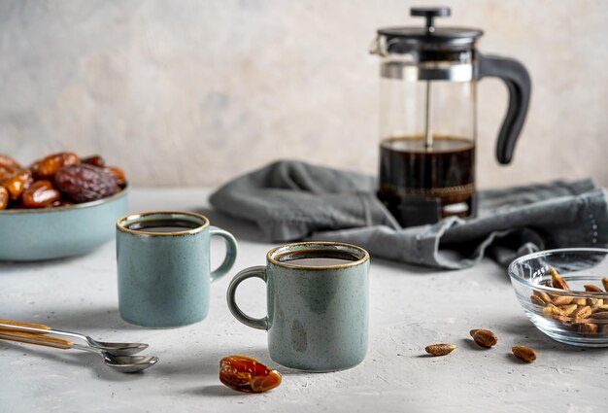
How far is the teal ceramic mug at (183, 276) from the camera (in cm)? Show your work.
Edge pixels: (116, 258), (236, 258)
Real size ≈ 8.7 cm
Apparent size = 236 − 116 = 120 px
Focal length ≈ 1430 px
Depth = focal length × real size / apparent size = 1430 × 8.7 / 120 = 103.7 cm
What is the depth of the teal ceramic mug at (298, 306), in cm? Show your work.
Edge pixels: (227, 305), (369, 305)
Real size ≈ 9.4 cm
Apparent size = 369 − 227 = 142 px
Depth = focal length × real size / apparent size = 1430 × 9.4 / 142 = 94.7 cm
